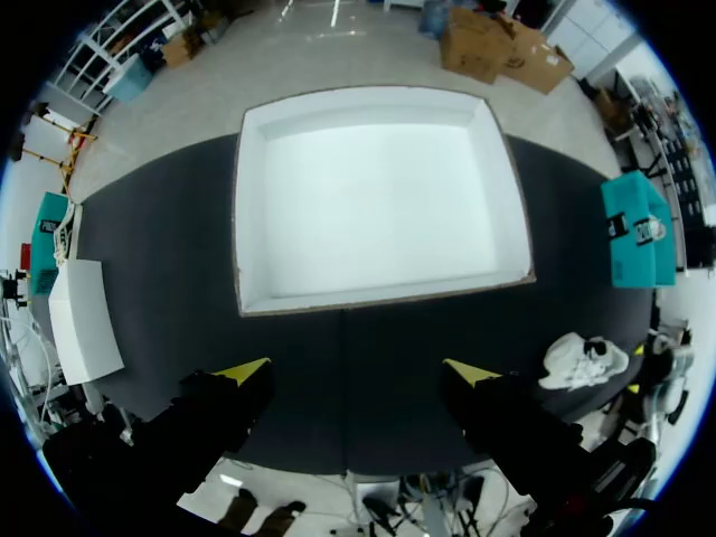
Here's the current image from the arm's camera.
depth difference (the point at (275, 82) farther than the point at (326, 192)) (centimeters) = 62.1
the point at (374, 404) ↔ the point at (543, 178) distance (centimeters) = 55.0
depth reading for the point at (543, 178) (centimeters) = 35.3
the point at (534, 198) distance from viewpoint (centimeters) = 35.3
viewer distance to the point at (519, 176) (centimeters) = 35.3
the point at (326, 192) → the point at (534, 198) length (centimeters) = 39.4
